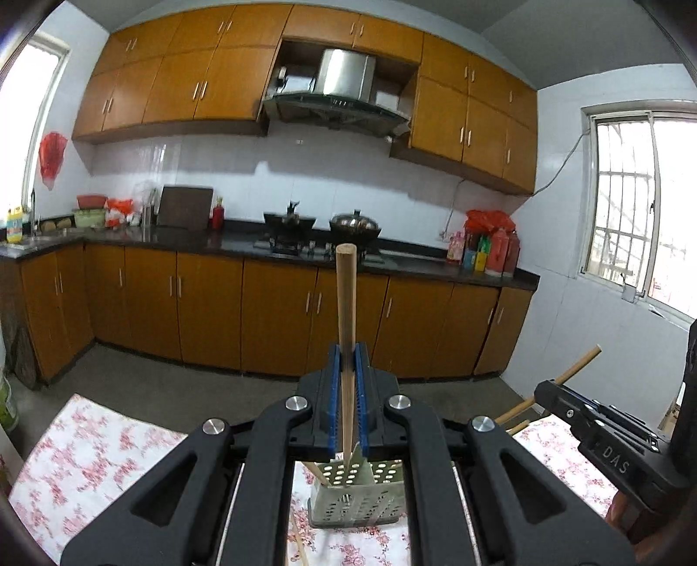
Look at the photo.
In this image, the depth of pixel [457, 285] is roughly 148cm.
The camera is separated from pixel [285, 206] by 173cm.
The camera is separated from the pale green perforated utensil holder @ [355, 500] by 22cm.
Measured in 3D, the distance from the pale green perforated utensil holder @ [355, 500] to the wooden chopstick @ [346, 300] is 26cm.
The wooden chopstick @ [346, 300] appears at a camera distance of 10cm.
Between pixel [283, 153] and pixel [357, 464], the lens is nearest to pixel [357, 464].
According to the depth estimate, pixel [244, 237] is 152cm from the camera.
